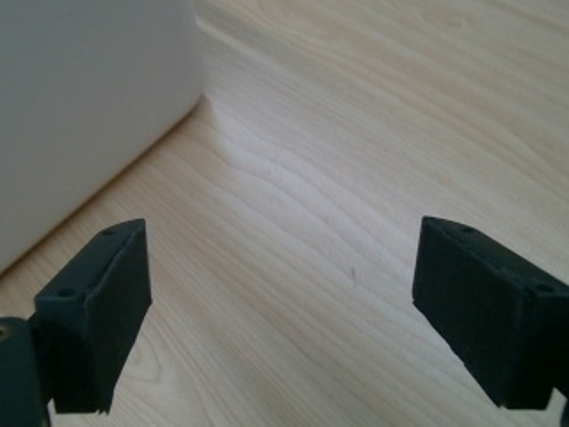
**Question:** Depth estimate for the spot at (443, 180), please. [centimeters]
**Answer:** Roughly 22.5 centimeters.

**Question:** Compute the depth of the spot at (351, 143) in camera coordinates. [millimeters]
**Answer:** The camera is 237 millimeters from the spot at (351, 143).

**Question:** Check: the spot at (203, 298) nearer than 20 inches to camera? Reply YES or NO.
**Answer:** YES

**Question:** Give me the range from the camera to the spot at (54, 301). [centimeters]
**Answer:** That's 6.0 centimeters.

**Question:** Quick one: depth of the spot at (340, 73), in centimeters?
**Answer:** It's 26.4 centimeters away.

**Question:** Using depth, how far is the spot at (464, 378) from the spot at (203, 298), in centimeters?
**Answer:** About 12.6 centimeters, straight-line.

